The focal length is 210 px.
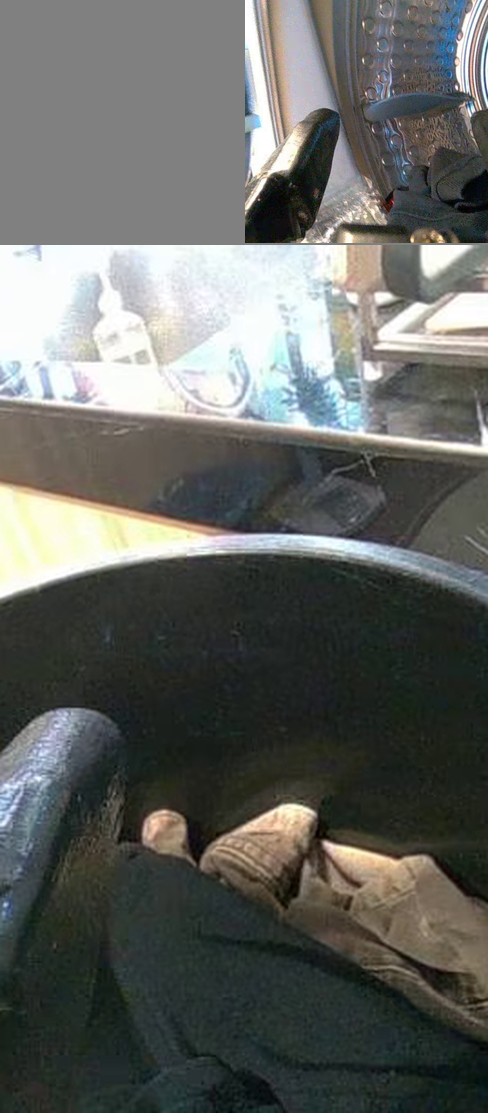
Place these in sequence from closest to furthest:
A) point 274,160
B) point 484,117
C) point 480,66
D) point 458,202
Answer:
point 274,160 < point 484,117 < point 458,202 < point 480,66

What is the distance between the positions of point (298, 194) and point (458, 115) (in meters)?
0.50

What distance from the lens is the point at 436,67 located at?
0.48 meters

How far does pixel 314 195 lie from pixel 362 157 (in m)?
0.23

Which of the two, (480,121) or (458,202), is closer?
(480,121)

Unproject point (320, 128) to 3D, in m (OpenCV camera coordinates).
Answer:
(-0.017, 0.003, 0.076)

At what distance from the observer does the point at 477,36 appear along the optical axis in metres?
0.47

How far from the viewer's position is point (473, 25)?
1.525 feet

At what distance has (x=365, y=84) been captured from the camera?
0.33 metres

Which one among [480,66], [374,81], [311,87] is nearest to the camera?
[311,87]

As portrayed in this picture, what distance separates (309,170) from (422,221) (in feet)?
0.32

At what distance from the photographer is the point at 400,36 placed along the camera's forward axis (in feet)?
1.21

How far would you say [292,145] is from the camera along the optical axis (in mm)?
66

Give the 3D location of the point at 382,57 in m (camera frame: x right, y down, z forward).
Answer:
(0.028, -0.111, 0.351)

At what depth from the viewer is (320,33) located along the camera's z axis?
0.25 meters

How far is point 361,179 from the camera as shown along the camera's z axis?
0.27 meters

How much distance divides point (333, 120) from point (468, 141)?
1.512ft

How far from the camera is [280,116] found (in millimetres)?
220

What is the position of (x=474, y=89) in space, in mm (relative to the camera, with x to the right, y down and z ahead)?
(271, -82, 498)

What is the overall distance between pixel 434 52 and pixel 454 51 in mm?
64

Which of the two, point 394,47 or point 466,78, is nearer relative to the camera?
point 394,47

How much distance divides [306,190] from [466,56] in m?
0.54

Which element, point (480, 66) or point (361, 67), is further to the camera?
point (480, 66)
